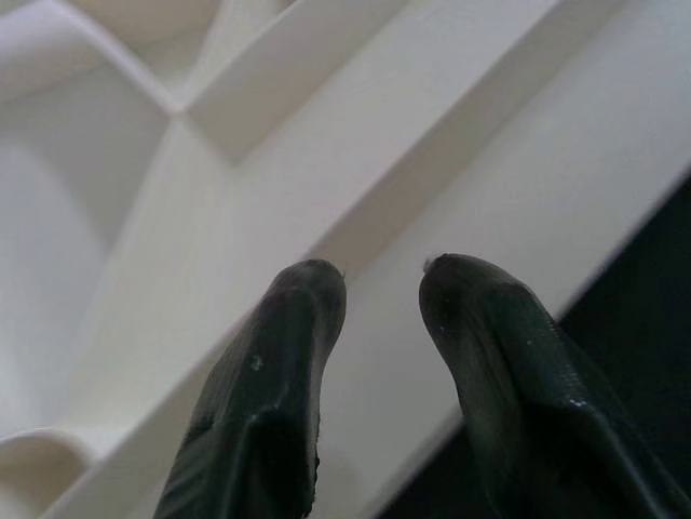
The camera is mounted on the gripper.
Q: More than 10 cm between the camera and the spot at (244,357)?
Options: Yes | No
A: No
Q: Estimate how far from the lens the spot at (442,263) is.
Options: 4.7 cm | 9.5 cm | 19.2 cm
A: 9.5 cm
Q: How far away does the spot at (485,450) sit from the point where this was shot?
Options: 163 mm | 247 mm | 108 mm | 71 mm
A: 71 mm
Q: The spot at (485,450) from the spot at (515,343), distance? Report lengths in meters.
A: 0.020 m
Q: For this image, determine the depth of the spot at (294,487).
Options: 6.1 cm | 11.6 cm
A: 6.1 cm
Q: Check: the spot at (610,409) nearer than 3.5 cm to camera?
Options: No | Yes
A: No
